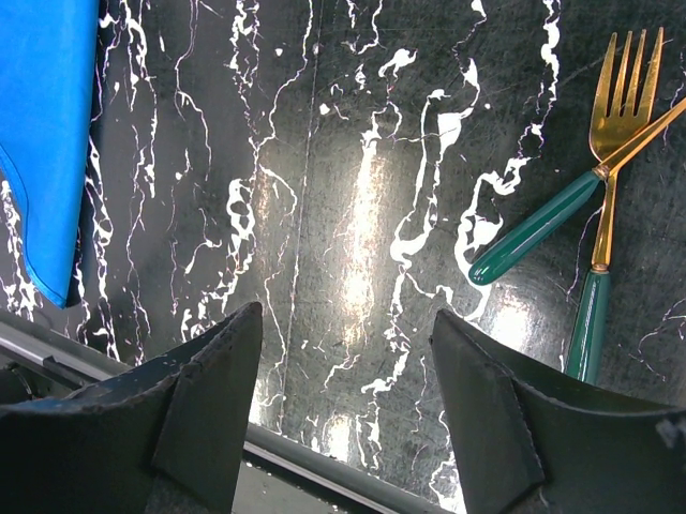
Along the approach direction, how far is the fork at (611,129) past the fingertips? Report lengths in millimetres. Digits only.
98
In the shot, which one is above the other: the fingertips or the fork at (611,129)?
the fork at (611,129)
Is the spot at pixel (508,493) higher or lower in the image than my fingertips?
lower
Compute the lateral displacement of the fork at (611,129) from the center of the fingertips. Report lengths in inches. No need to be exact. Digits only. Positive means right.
5
